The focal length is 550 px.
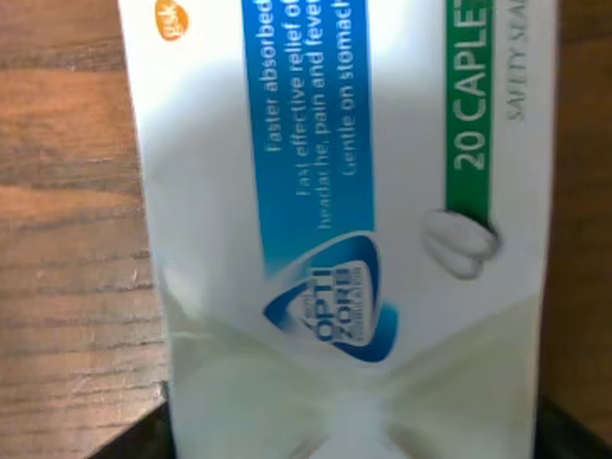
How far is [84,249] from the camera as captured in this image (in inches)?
4.04

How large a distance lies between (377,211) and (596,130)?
0.144ft

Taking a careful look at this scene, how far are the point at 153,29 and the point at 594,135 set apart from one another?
2.60 inches

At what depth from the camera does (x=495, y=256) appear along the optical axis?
63 mm

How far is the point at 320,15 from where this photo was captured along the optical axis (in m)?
0.061

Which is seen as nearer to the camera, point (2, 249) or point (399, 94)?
point (399, 94)

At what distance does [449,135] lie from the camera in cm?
6.1

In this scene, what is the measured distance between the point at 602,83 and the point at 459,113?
3.7 cm

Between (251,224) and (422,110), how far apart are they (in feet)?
0.081

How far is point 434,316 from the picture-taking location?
0.065 meters

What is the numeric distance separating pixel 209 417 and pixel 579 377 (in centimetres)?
6.2

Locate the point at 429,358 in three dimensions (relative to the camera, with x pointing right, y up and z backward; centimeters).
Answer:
(1.5, -1.6, -6.6)

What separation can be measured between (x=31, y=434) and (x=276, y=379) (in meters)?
0.069

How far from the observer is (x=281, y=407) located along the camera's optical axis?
7.1cm

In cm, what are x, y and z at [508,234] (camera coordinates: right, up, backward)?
(2.4, -0.1, -6.3)

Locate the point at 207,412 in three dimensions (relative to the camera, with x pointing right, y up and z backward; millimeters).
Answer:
(-13, -24, -74)

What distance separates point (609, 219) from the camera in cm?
8.4

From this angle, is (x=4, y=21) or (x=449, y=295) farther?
(x=4, y=21)

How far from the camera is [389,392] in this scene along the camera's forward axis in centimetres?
6.7

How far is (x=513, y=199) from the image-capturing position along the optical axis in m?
0.062
